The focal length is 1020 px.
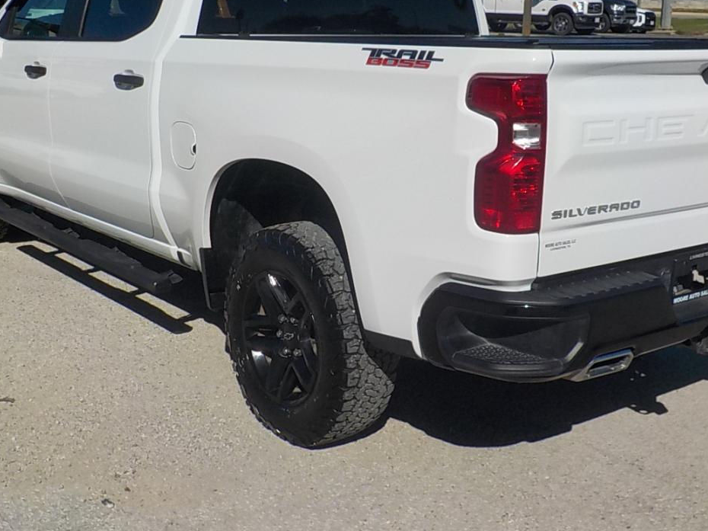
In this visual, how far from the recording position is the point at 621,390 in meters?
4.57

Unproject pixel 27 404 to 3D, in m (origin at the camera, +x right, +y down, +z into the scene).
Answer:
(-1.38, 0.58, 4.35)

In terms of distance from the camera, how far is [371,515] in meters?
3.48

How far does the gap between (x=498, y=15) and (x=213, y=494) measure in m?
33.6

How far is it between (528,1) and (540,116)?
31312 millimetres

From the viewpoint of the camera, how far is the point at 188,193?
4.26 m

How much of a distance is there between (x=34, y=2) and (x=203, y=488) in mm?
3233

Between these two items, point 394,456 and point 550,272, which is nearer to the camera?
point 550,272

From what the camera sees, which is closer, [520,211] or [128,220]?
[520,211]

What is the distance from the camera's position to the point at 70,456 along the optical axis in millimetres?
3883

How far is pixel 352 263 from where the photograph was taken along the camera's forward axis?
3.50m

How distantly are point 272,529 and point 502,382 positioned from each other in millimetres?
1654

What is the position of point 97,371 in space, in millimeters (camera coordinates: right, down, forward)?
(-1175, 484, 4718)

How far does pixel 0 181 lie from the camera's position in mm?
6120

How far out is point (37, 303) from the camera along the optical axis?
18.7 feet

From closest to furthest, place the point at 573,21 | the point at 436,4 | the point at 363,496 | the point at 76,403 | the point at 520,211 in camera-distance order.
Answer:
the point at 520,211, the point at 363,496, the point at 76,403, the point at 436,4, the point at 573,21

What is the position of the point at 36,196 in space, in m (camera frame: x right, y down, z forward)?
(-1.78, -0.39, 5.72)

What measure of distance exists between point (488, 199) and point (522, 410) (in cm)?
157

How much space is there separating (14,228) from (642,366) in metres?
4.39

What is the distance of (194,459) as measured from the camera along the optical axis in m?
3.87

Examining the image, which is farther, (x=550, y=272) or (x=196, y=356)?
(x=196, y=356)

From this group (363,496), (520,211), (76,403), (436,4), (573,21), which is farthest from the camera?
(573,21)

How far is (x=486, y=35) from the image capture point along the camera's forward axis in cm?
503
